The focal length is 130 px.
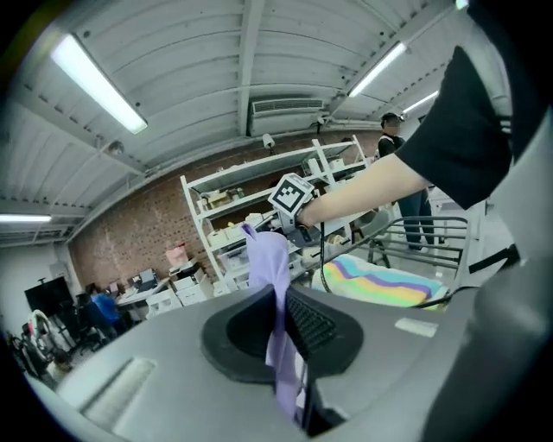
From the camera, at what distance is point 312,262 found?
5.576 ft

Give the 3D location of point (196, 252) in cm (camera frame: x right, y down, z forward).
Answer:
(-135.7, 52.7, 201.7)

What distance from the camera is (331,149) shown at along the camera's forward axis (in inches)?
81.52

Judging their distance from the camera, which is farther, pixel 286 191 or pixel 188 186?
pixel 188 186

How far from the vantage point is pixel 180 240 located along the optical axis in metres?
1.954

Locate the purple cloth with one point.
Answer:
(275,285)

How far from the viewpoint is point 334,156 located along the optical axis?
8.544ft

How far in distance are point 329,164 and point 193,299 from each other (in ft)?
9.741

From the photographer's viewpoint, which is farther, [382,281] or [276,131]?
[276,131]

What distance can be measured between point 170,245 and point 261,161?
2061mm

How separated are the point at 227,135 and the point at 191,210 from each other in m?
1.703

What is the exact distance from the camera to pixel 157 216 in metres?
1.853

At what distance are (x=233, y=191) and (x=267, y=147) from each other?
83.3cm

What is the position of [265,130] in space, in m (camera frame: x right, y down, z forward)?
(-0.180, -1.632, 2.058)

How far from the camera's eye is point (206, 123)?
165.5 cm

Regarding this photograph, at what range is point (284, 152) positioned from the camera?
7.741 feet

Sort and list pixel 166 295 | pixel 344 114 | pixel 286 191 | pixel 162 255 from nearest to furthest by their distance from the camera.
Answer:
1. pixel 286 191
2. pixel 166 295
3. pixel 162 255
4. pixel 344 114

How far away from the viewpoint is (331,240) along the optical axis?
1848mm
